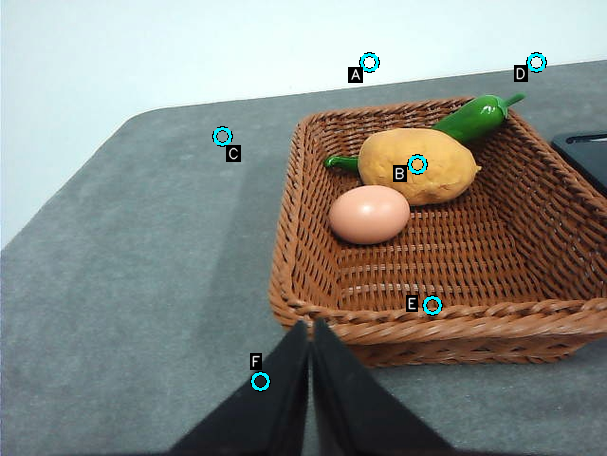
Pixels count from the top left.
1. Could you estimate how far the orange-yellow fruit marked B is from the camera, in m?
0.328 m.
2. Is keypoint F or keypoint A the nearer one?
Keypoint F.
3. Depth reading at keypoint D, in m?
0.694 m.
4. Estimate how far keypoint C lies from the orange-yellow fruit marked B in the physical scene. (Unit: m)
0.340 m.
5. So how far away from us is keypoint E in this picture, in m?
0.273 m.
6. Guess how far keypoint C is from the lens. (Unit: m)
0.589 m.
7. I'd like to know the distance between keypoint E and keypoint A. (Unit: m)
0.513 m.
